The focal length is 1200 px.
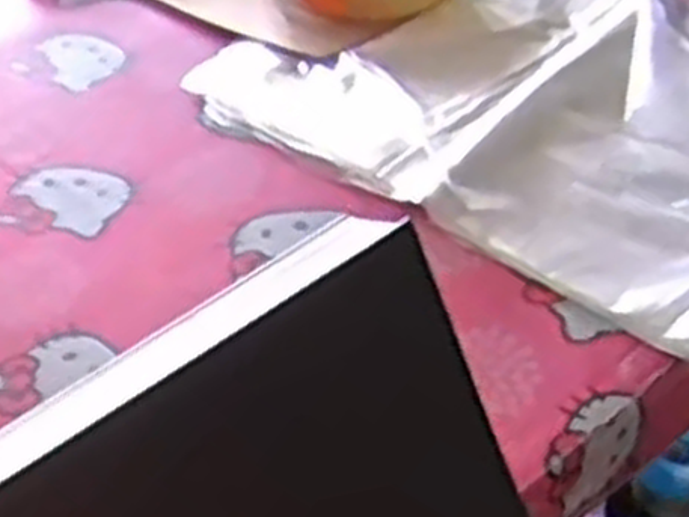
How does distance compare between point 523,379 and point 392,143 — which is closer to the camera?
point 523,379

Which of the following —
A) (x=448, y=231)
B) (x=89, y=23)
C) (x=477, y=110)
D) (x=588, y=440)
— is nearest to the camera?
(x=588, y=440)

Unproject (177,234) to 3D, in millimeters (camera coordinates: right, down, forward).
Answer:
(-105, -15, 754)

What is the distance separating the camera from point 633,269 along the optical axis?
2.335 feet

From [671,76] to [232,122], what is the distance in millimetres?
300

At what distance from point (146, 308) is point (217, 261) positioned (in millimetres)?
57

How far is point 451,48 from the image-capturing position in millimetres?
899

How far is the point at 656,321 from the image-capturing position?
0.68m

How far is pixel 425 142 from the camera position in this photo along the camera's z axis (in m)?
0.78

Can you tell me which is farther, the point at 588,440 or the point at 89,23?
the point at 89,23

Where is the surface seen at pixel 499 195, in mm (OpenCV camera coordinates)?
(95, -38, 750)

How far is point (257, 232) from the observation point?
2.442ft

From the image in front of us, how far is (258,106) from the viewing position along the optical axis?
82.9cm

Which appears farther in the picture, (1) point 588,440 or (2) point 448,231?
(2) point 448,231

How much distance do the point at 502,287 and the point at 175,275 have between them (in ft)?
0.64

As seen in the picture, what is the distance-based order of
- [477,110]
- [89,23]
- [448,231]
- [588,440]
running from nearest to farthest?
[588,440] < [448,231] < [477,110] < [89,23]

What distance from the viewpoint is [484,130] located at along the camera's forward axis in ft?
2.59

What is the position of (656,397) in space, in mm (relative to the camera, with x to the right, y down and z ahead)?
(172, 77, 671)

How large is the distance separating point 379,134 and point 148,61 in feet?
0.68

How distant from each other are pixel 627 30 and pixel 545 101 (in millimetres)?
123

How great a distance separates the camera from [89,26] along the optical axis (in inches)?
36.00

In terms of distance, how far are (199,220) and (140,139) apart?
0.09 metres

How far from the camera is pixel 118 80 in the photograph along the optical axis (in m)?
0.87
